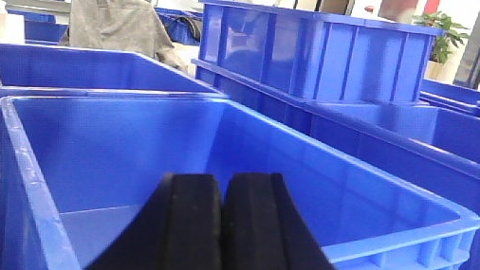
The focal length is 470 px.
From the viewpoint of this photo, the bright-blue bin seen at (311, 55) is 83 centimetres away.
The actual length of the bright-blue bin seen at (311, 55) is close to 50 centimetres.
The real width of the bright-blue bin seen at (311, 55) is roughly 16 centimetres.
